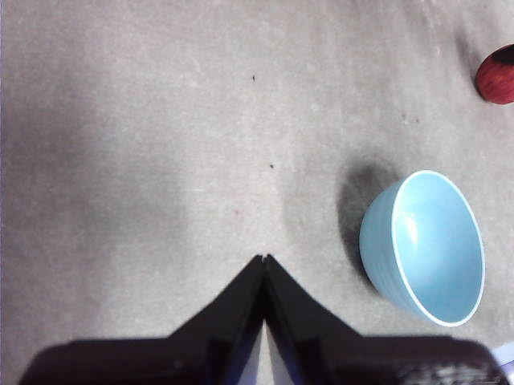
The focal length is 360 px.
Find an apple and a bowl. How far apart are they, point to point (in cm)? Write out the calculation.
Apple: pixel (495, 74), depth ~ 47.5 cm
Bowl: pixel (423, 247), depth ~ 34.3 cm
Offset across the image ~ 25.6 cm
Depth offset = 47.5 - 34.3 = 13.2 cm
Total distance = sqrt(offset across the image**2 + depth offset**2) = sqrt(25.6**2 + 13.2**2) = 28.8 cm
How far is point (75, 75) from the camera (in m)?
0.21
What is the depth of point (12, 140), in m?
0.19
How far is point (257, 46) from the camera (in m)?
0.30
